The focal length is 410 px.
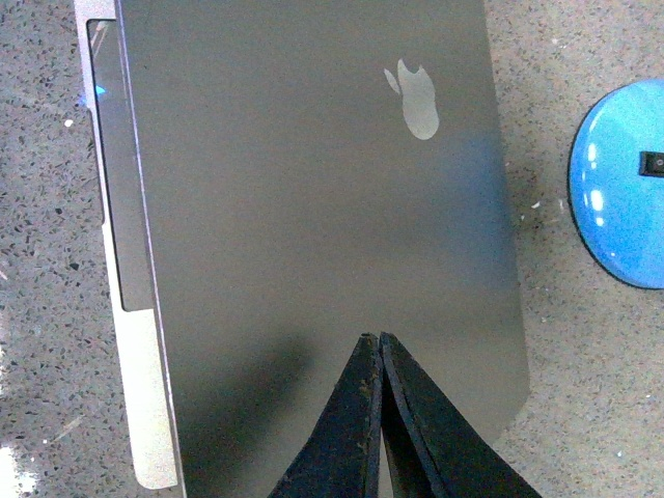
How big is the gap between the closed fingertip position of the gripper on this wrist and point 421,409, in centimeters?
3.0

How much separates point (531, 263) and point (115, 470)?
0.806 feet

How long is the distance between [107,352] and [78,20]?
150 millimetres

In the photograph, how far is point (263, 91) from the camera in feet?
0.368

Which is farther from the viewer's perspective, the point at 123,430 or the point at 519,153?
the point at 519,153

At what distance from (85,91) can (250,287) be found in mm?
147

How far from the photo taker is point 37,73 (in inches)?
7.17

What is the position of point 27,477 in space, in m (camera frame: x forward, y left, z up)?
(0.178, 0.132, -0.097)

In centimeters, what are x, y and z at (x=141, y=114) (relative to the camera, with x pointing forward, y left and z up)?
(9.4, 4.4, 3.2)

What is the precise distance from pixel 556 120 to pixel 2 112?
29.4 cm

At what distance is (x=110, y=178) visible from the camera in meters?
0.185

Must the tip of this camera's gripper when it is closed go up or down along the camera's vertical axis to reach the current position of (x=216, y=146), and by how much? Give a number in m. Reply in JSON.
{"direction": "up", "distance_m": 0.049}

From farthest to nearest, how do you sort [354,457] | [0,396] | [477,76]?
1. [477,76]
2. [0,396]
3. [354,457]

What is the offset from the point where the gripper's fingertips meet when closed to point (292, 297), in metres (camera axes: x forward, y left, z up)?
(0.011, 0.019, 0.011)

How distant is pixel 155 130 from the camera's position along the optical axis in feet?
0.310

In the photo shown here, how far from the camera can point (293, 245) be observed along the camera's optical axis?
114 mm

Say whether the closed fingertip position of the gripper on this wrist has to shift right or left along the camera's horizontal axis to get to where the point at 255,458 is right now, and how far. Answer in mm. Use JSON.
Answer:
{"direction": "left", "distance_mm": 27}

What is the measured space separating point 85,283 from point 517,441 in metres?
0.247

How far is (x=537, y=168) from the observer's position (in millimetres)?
251

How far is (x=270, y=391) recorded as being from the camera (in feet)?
0.341

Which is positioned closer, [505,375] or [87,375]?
[87,375]

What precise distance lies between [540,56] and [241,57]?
221 millimetres

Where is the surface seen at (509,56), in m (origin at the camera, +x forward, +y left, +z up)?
(0.247, -0.107, 0.119)

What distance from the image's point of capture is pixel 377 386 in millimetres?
78

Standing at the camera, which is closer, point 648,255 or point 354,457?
point 354,457

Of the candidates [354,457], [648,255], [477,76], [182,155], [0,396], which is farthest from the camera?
[648,255]

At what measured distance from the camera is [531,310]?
24.6 centimetres
